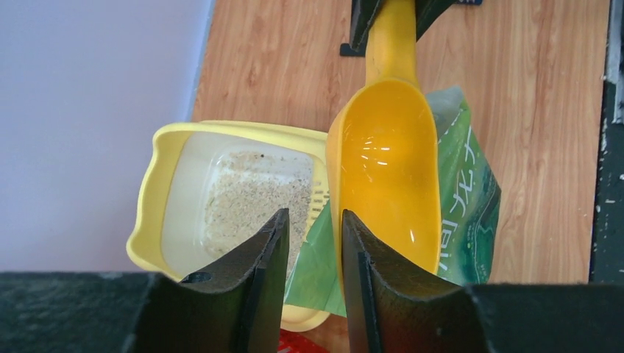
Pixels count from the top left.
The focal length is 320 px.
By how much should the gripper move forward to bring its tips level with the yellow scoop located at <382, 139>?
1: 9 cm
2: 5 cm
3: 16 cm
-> 2
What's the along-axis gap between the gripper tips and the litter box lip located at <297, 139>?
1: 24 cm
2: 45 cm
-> 1
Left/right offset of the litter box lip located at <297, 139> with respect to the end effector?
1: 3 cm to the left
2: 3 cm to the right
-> 1
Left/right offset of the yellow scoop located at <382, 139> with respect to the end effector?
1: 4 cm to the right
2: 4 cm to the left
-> 1
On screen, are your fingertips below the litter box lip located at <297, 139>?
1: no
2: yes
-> 2
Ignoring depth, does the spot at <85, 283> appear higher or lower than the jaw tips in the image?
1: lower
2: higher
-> 1
